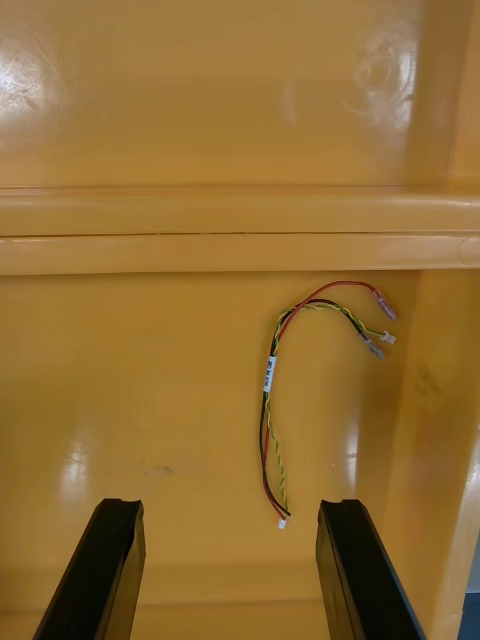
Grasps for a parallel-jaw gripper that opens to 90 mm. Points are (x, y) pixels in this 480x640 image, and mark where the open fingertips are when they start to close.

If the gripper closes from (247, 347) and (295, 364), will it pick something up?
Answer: Yes

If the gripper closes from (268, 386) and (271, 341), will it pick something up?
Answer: No

